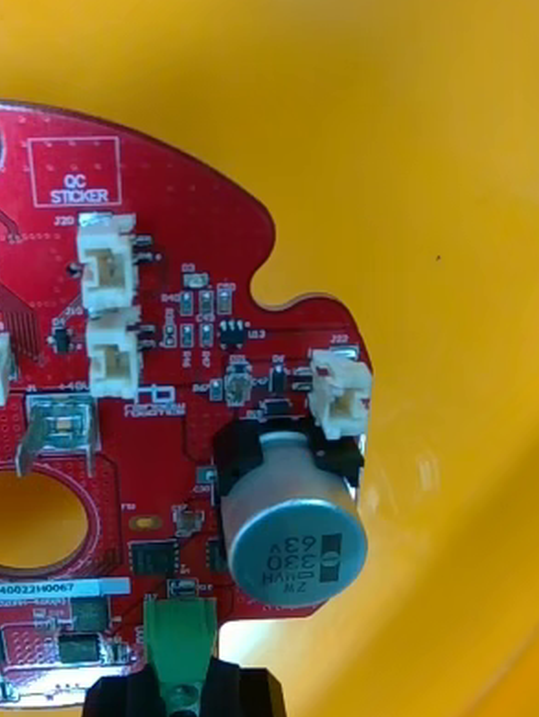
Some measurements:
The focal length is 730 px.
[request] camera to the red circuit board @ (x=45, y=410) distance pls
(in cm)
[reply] Looking through the camera, the red circuit board @ (x=45, y=410) is about 10 cm away.
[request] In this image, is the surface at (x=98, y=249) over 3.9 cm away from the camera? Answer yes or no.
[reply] yes
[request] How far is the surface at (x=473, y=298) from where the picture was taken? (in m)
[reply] From where the picture was taken, the surface at (x=473, y=298) is about 0.14 m away.
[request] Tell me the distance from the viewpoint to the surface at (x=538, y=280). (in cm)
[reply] From the lens, the surface at (x=538, y=280) is about 15 cm away.
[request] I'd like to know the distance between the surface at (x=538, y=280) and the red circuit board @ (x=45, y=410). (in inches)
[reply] The distance separating the surface at (x=538, y=280) and the red circuit board @ (x=45, y=410) is roughly 4 in.
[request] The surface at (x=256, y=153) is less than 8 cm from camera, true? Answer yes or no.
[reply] no
